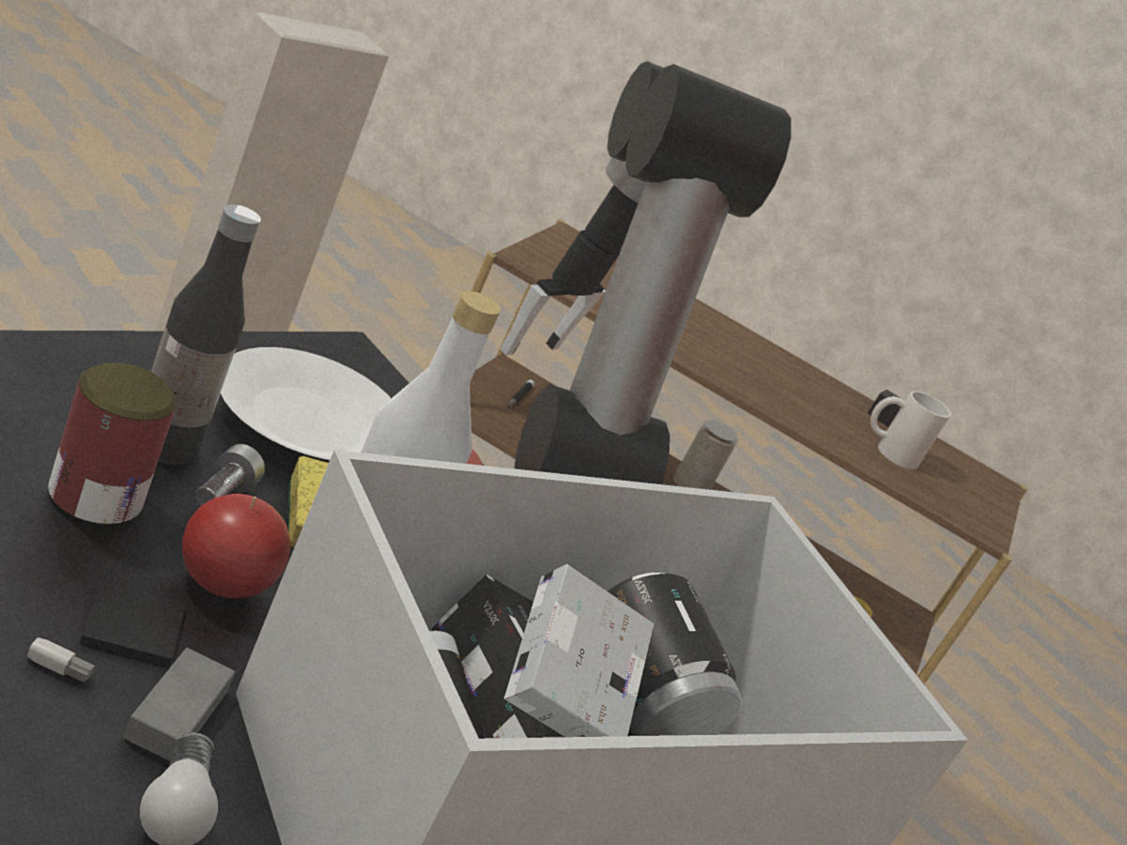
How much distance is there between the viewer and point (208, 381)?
1.16 m

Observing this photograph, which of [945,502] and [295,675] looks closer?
[295,675]

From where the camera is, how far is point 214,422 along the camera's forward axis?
127.9cm

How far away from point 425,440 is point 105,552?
0.28 m

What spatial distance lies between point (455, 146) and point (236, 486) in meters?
3.25

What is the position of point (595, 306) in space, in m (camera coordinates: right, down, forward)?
(0.050, -0.178, 2.136)

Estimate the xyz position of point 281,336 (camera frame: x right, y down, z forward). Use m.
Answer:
(-0.297, -0.090, 1.463)

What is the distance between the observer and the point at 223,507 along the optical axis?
3.466 ft

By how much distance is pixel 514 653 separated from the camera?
0.94 m

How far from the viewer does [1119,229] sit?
3669 mm

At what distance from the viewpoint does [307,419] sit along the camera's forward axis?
134.1 centimetres

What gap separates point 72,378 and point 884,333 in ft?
10.06

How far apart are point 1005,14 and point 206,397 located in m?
3.02

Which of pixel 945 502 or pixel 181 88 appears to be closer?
pixel 945 502

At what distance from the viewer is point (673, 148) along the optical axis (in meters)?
1.06

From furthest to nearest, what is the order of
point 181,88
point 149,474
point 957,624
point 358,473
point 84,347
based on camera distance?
point 181,88 → point 957,624 → point 84,347 → point 149,474 → point 358,473

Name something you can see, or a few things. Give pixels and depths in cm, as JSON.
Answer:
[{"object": "plug", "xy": [59, 659], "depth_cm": 94.1}, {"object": "bottle", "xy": [205, 334], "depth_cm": 113.6}]

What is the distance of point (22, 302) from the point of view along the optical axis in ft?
10.07
